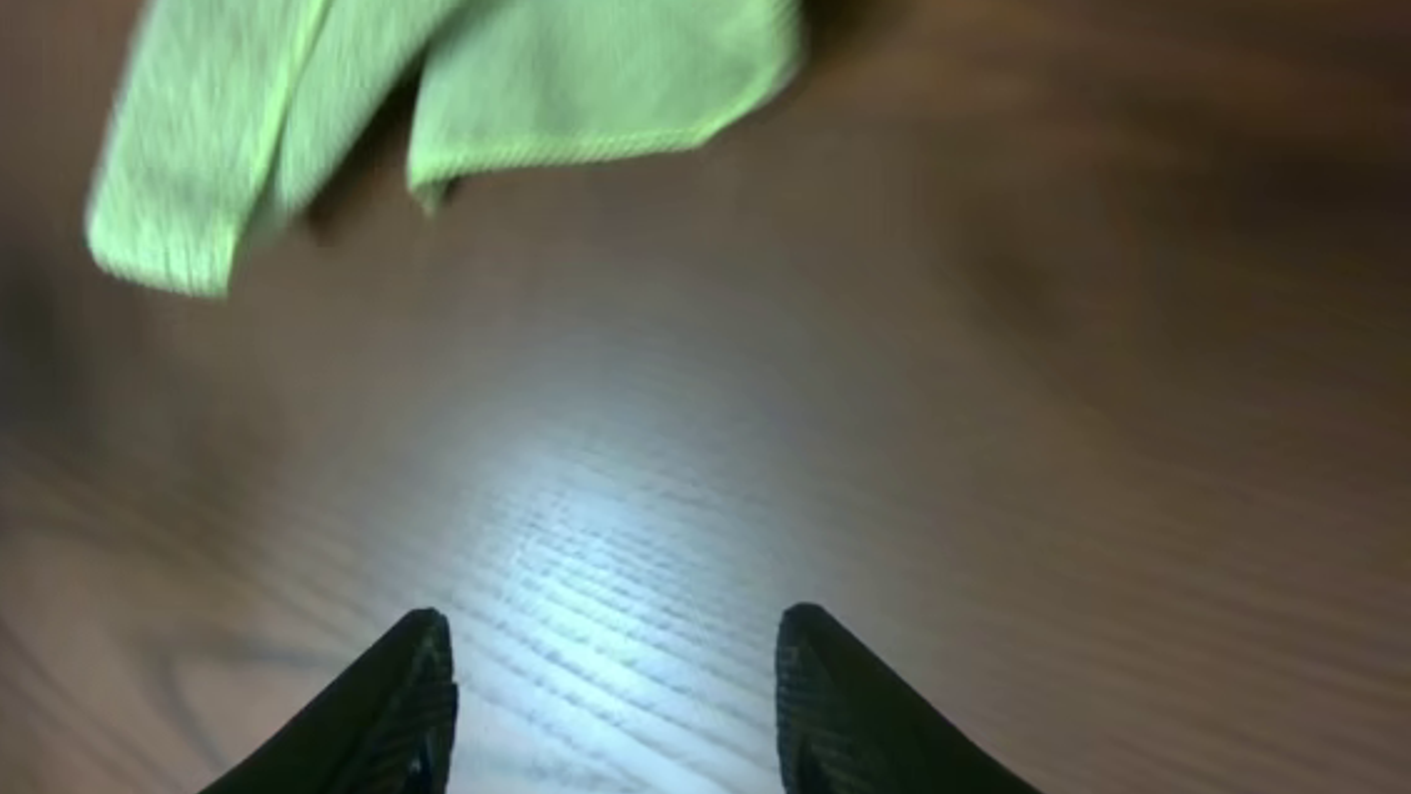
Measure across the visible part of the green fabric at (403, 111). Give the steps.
Real size ≈ 15.2 cm
Opposite edges: (116, 111), (747, 111)
Apparent size = 747 - 116 = 631 px
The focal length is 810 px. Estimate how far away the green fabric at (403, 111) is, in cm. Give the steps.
Depth = focal length · real size / apparent size = 810 · 15.2 / 631 = 19.5 cm
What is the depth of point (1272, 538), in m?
0.16
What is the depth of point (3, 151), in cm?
28.7
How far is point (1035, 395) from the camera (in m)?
0.17
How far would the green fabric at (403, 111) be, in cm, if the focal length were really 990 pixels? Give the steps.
Depth = focal length · real size / apparent size = 990 · 15.2 / 631 = 23.8 cm
